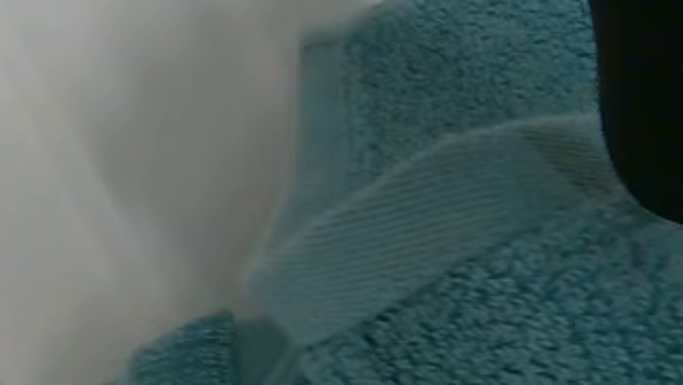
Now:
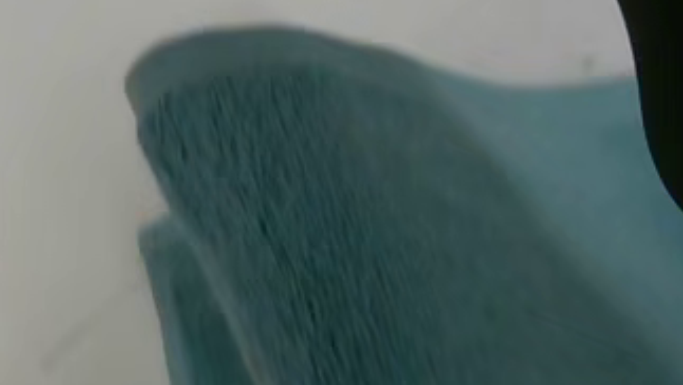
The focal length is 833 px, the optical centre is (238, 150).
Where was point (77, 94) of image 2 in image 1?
out of view
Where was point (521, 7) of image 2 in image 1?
out of view
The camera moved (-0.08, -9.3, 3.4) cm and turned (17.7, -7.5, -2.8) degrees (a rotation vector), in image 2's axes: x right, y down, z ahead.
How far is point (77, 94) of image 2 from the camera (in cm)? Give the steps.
Match in image 1: out of view, so can't triangulate
Estimated depth ≈ 41.7 cm
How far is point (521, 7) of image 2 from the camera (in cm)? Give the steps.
Match in image 1: out of view, so can't triangulate
Estimated depth ≈ 30.1 cm
